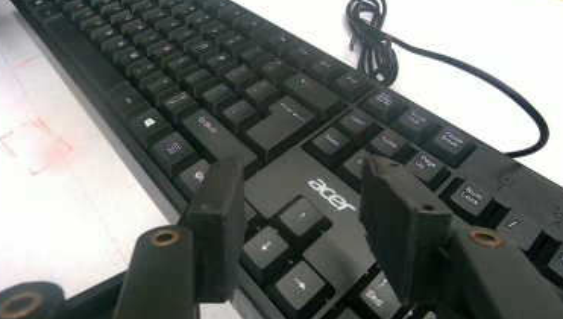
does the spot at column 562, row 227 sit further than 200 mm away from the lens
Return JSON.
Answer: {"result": false}
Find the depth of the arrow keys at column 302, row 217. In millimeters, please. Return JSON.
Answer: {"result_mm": 132}
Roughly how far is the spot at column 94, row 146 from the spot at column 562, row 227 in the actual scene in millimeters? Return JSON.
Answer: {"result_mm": 223}
